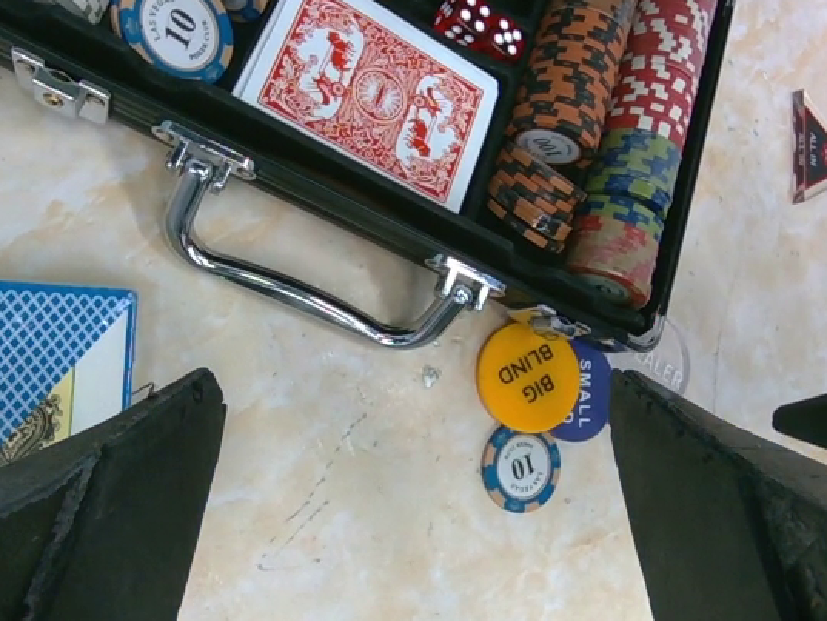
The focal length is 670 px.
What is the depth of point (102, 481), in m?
0.091
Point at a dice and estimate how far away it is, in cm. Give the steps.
Location: (464, 14)
Endpoints: (441, 5), (487, 28)
Apparent size = √((487 - 441)² + (28 - 5)²) = 51 px
Actual size ≈ 2.1 cm
Distance = focal length · actual size / apparent size = 670 · 2.1 / 51 = 27.6 cm
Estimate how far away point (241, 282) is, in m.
0.240
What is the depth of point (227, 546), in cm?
23.6
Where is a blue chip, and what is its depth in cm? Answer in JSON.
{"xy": [582, 424], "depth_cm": 30.4}
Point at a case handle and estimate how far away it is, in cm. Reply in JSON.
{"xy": [205, 162], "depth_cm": 21.4}
